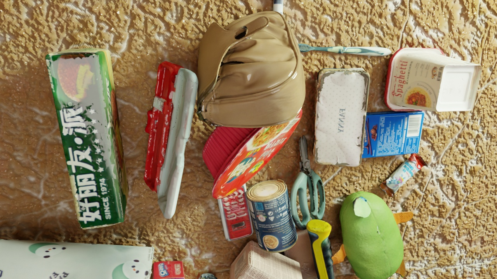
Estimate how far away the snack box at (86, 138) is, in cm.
50.9
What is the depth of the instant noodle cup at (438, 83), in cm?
62.2
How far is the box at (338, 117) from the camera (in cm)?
62.1
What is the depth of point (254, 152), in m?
0.525
